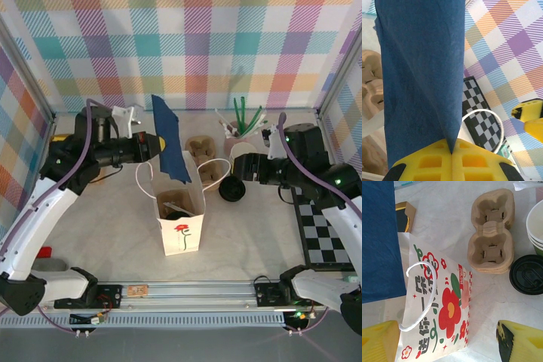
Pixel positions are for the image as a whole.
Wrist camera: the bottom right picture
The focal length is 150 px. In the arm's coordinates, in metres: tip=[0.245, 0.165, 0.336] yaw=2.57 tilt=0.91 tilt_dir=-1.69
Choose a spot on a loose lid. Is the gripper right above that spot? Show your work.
Loose lid: at (532, 274)
Where the gripper would land: (512, 324)
Error right in the picture ~ 0.063 m
Error up in the picture ~ 0.108 m
Picture right, in the arm's axes = (cos(yaw), sin(yaw)) = (cos(2.57), sin(2.57)) = (-0.841, 0.541)
Picture up, in the arm's axes = (-sin(yaw), cos(yaw)) = (-0.541, -0.841)
Move = error right * picture right + error up * picture up = 0.063 * (-0.841, 0.541) + 0.108 * (-0.541, -0.841) = (-0.111, -0.057) m
Goal = tip + move = (0.245, 0.165) + (-0.111, -0.057) = (0.134, 0.108) m
Length of the move = sqrt((-0.111)**2 + (-0.057)**2) = 0.125 m
Lined up (within 0.02 m)? 0.125 >= 0.02, so no
